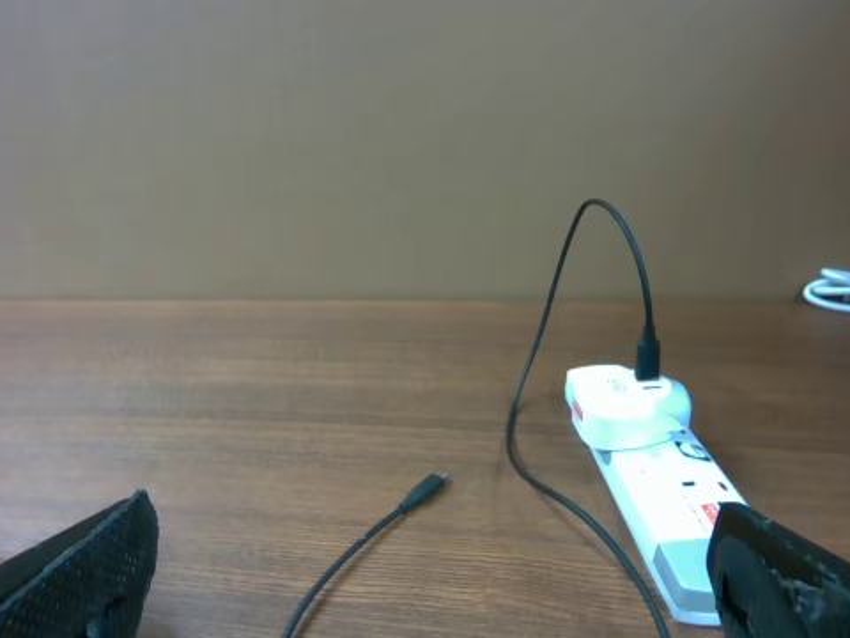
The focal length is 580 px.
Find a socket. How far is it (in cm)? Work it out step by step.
Pixel: (663, 477)
Edges: (620, 510), (715, 461)
Span in pixels = sqrt((715 - 620)**2 + (510 - 461)**2) = 107 px
Physical span ~ 6.6 cm
Distance from the camera = focal length * physical span / span in pixels = 580 * 6.6 / 107 = 35.8 cm
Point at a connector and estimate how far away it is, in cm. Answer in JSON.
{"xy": [431, 486], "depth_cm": 36.1}
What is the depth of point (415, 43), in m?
0.535
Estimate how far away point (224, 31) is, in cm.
54.7
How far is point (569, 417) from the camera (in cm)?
42.8
